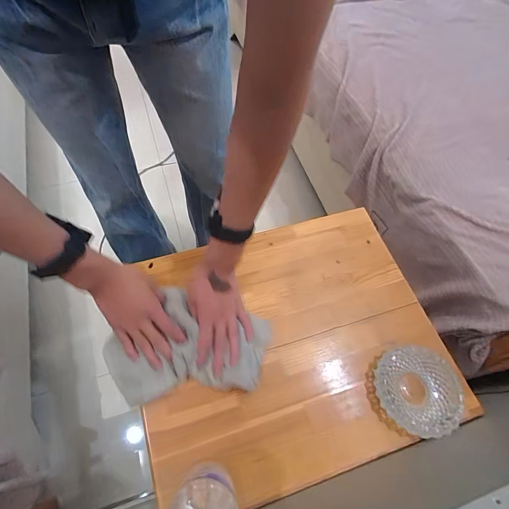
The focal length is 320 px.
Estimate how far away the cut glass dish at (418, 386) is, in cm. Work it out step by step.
Opposite edges: (420, 346), (421, 439)
Physical size ≈ 14.3 cm
Size in pixels = √((421 − 420)² + (439 − 346)²) = 93 px
Depth = focal length × physical size / size in pixels = 320 × 14.3 / 93 = 49.2 cm
